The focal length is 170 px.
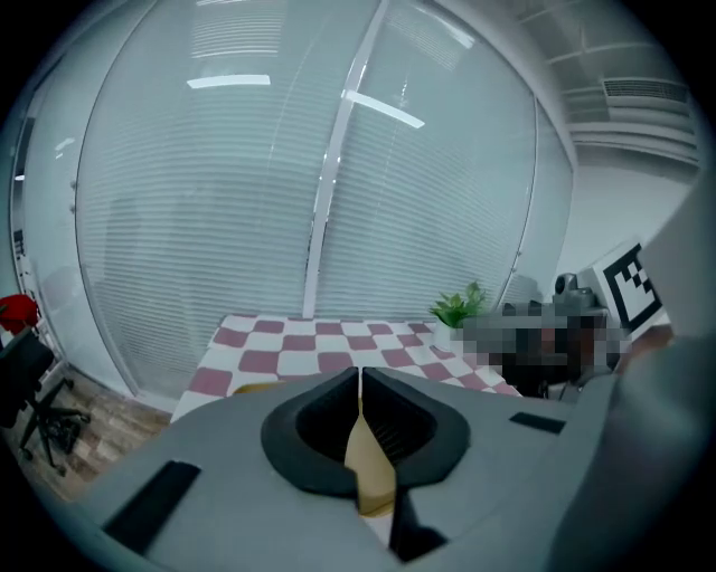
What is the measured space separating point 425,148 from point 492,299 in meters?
0.901

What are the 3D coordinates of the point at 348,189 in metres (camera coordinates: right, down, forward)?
(-0.031, -0.287, 0.462)

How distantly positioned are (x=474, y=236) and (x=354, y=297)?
0.602 meters

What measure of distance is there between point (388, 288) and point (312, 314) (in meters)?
0.290

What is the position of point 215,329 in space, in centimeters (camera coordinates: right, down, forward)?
(-50.6, 15.5, 48.0)

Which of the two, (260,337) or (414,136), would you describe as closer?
(260,337)

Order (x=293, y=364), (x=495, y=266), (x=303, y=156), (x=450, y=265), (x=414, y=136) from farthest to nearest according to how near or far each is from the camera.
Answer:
(x=495, y=266) > (x=450, y=265) > (x=414, y=136) > (x=303, y=156) > (x=293, y=364)

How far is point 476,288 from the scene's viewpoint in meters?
0.495

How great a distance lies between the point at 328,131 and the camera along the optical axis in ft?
1.230

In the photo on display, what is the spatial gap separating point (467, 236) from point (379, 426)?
78.2cm

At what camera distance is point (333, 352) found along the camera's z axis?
1.366ft

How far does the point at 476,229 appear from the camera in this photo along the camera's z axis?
64.5 centimetres

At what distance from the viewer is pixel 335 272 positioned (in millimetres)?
546

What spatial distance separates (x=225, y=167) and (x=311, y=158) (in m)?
0.245

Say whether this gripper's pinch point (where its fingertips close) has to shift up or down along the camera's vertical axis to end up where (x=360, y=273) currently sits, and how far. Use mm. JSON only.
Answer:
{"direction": "up", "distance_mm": 95}

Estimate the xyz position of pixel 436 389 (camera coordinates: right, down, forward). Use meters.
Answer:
(0.039, 0.052, 0.072)

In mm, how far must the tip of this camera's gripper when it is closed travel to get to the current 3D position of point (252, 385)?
247

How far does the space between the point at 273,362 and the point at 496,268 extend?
42.37 inches

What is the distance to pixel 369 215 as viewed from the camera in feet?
1.673

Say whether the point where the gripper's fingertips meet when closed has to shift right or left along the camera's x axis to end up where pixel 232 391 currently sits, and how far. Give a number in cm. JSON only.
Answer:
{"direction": "left", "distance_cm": 24.2}

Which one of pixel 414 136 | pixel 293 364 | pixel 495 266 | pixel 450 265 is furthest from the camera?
pixel 495 266

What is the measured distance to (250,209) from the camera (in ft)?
1.320

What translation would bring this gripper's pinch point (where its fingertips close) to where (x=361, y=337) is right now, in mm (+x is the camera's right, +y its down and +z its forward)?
(2, 109, 392)

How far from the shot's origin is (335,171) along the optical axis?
404 millimetres

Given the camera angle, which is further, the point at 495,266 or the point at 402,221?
the point at 495,266

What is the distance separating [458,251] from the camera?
659 mm
